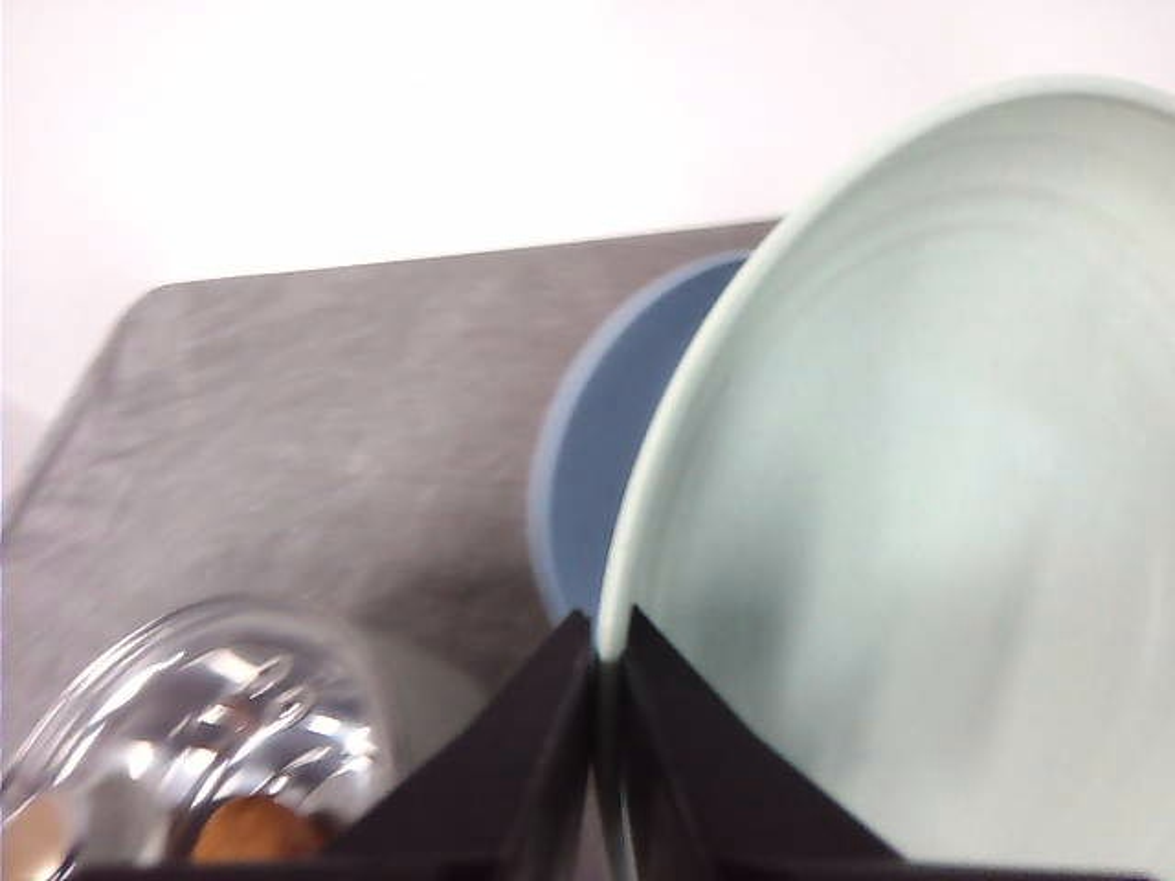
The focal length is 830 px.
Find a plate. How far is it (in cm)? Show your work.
Location: (601, 408)
Edges: (539, 585), (674, 270)
Size in pixels = sqrt((674 - 539)^2 + (585 - 270)^2) = 343 px
Physical size ≈ 13.2 cm
Distance = focal length * physical size / size in pixels = 830 * 13.2 / 343 = 31.9 cm
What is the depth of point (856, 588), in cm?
16.4
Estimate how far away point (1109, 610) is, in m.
0.182
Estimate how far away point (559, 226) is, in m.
0.650
